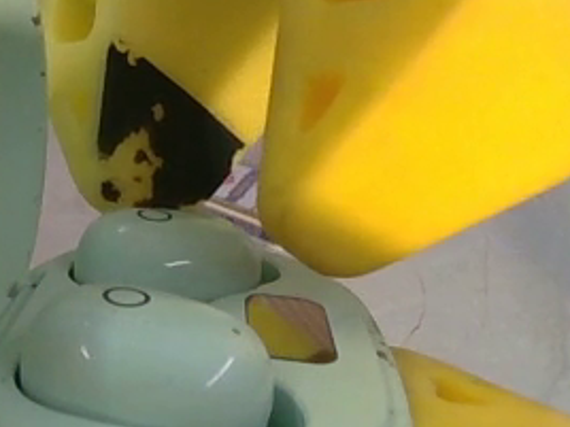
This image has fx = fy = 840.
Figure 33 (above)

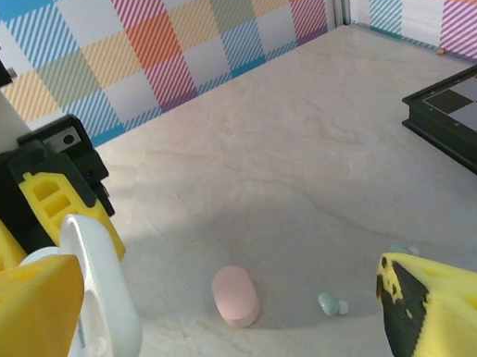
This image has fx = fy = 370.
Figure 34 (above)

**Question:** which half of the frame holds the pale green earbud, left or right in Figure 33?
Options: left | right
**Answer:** left

